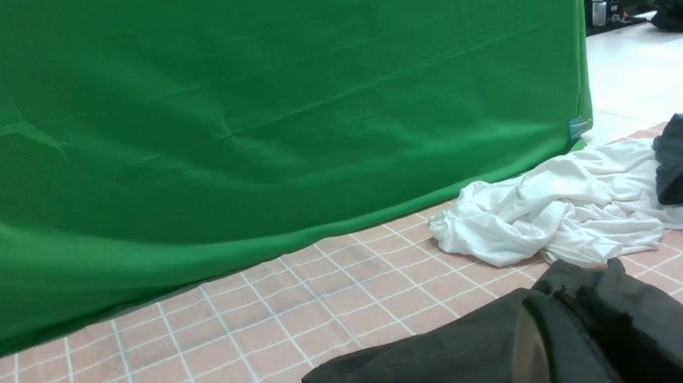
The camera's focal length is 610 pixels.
> Depth reading at pixel 656,158?
75.5 cm.
> How far is pixel 414,320 to pixel 567,101?
51.8 cm.
> What distance separates pixel 243,255 from the camera?
70.6 cm.
> how far is pixel 225,128 from pixel 369,331 in real life
27.8 cm.
> How far does pixel 13,366 lie from the point of view of this shot?
59.7 cm.
> Which object lies further away from the lens, pixel 225,128 or pixel 369,331?
Pixel 225,128.
